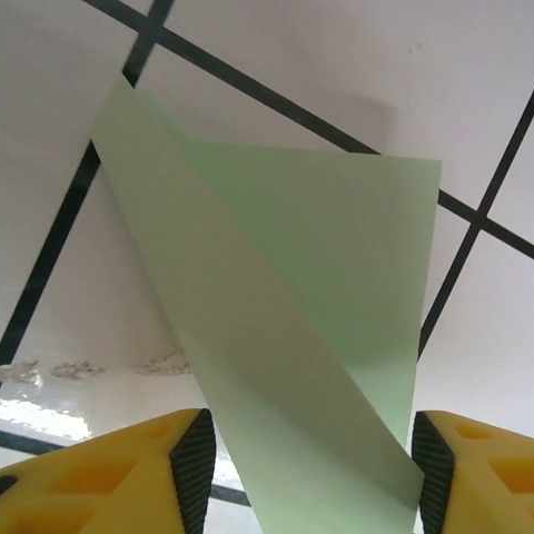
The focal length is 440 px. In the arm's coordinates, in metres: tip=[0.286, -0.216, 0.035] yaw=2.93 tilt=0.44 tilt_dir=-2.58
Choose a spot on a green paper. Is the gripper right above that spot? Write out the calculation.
Green paper: pixel (250, 361)
Where the gripper would land: (280, 380)
Gap right in the image ~ -0.013 m
Gap up in the image ~ 0.016 m
Image right, in the arm's axes = (cos(yaw), sin(yaw)) = (cos(2.93), sin(2.93)) = (-0.978, 0.210)
Image up, in the arm's axes = (-sin(yaw), cos(yaw)) = (-0.210, -0.978)
Move = gap right * image right + gap up * image up = -0.013 * (-0.978, 0.210) + 0.016 * (-0.210, -0.978) = (0.009, -0.018) m
Target = tip + move = (0.286, -0.216) + (0.009, -0.018) = (0.295, -0.234) m
Distance to move = sqrt(0.009**2 + (-0.018)**2) = 0.02012 m
Lined up (within 0.02 m)? 0.02012 >= 0.02, so no
